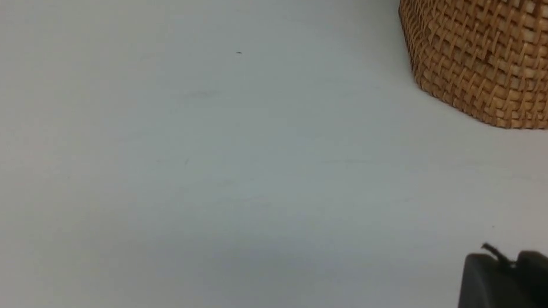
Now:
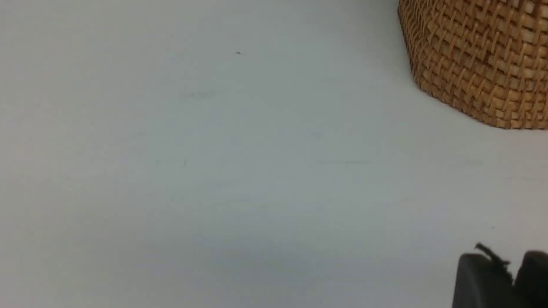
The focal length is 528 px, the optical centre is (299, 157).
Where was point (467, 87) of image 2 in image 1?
[467, 87]
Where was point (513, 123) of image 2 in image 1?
[514, 123]
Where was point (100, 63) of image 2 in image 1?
[101, 62]
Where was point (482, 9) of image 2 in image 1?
[482, 8]
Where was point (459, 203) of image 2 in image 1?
[459, 202]
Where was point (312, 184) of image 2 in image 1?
[313, 183]
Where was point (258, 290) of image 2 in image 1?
[260, 289]
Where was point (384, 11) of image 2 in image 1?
[385, 11]
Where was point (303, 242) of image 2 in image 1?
[305, 241]
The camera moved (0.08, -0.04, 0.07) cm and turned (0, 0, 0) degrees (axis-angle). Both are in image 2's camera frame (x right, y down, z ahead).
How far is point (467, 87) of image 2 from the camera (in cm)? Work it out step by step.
Same point in image 1: (467, 87)
Lens distortion: small
With the camera's turn undone = (467, 87) rotated by (0, 0, 0) degrees = (467, 87)
Shift in x = 467 − 467 = 0 px, too small to triangulate
Estimated depth ≈ 31.6 cm
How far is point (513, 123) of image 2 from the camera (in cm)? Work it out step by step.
Same point in image 1: (514, 123)
Lens distortion: small
With the camera's turn undone = (514, 123) rotated by (0, 0, 0) degrees = (514, 123)
Shift in x = 514 − 513 = 1 px, too small to triangulate
Estimated depth ≈ 31.7 cm
